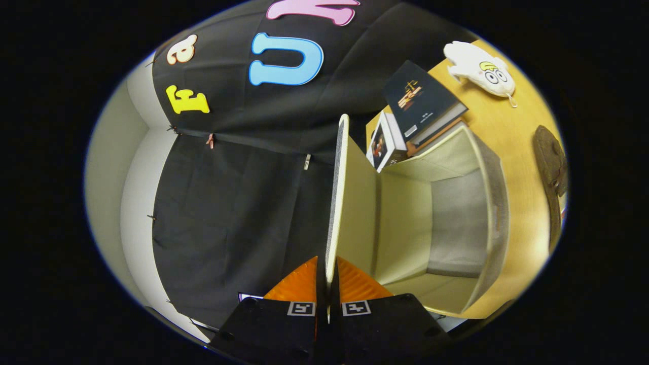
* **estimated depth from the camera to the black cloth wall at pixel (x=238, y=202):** 0.890 m
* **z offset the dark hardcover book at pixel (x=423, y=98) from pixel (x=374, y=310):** 0.211 m
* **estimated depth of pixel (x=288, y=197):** 1.004 m
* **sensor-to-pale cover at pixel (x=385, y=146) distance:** 0.452 m
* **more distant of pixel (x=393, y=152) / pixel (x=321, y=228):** pixel (x=321, y=228)
